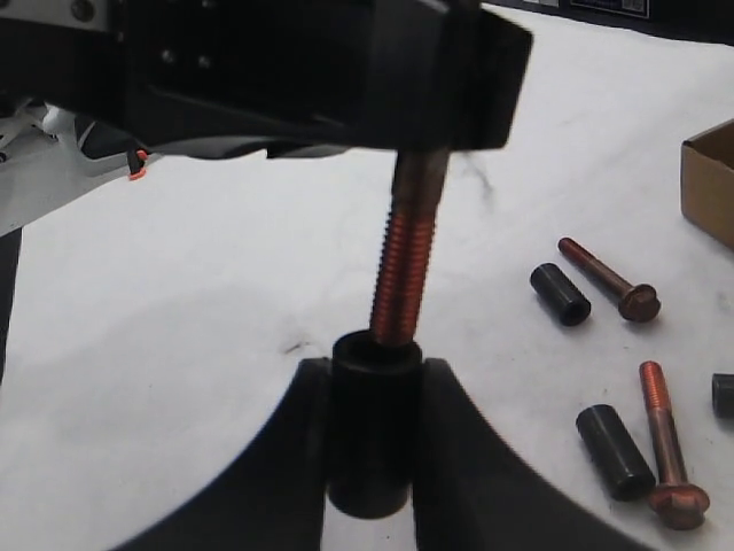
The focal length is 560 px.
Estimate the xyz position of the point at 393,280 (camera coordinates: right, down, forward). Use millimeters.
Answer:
(4, 5, 98)

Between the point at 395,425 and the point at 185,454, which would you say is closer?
the point at 395,425

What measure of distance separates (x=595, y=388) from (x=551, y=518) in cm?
21.9

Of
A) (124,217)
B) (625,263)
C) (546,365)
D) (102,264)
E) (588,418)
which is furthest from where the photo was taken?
(124,217)

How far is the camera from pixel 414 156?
88 millimetres

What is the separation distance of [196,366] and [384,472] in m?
0.28

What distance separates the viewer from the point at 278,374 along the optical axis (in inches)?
12.91

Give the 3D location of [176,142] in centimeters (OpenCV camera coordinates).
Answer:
(-4.4, -2.4, 12.5)

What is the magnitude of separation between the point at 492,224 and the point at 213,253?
218mm

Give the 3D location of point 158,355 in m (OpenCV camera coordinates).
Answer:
(-0.141, 0.068, 0.371)

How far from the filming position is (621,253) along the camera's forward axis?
0.33 meters

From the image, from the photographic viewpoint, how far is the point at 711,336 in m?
0.27

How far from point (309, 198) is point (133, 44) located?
13.74 inches

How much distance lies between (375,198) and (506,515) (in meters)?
0.38

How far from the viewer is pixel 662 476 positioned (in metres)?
0.22

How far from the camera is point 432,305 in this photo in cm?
33.5

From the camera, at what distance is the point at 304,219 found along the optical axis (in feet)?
1.46

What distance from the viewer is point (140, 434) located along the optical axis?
0.32 m

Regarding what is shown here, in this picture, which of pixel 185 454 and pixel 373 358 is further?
pixel 185 454

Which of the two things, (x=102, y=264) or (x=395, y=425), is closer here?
(x=395, y=425)

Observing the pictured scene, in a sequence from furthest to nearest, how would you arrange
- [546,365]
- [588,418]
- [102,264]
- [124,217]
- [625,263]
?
[124,217], [102,264], [625,263], [546,365], [588,418]

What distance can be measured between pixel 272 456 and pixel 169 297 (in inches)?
14.34

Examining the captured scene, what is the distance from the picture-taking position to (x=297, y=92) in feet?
0.36
